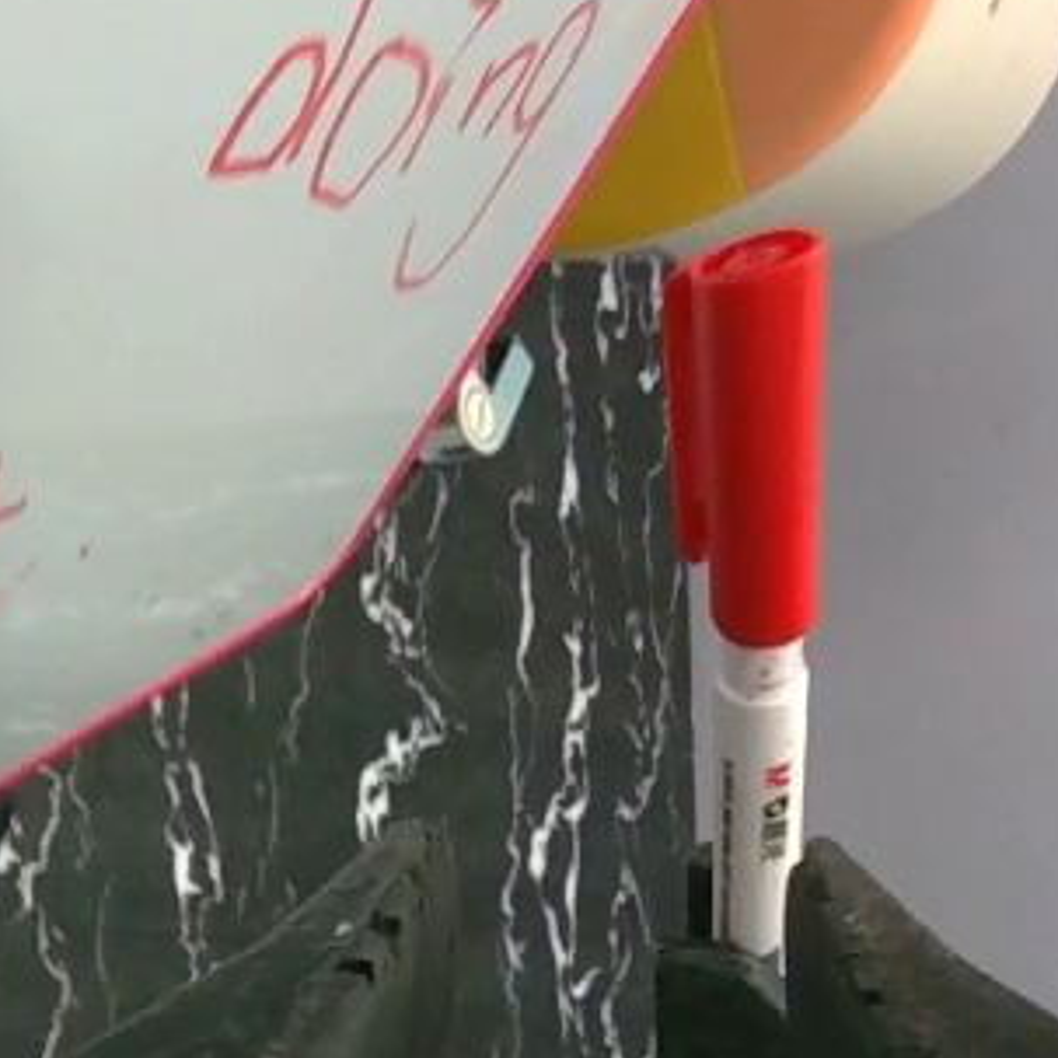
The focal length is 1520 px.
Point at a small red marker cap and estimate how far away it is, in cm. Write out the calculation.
Position in the image: (759, 281)
Endpoints: (703, 438), (822, 438)
Apparent size = 822 - 703 = 119 px
Actual size ≈ 1.1 cm
Depth = focal length * actual size / apparent size = 1520 * 1.1 / 119 = 14.1 cm
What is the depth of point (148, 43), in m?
0.202
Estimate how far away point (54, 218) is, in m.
0.215
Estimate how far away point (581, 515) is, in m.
0.676
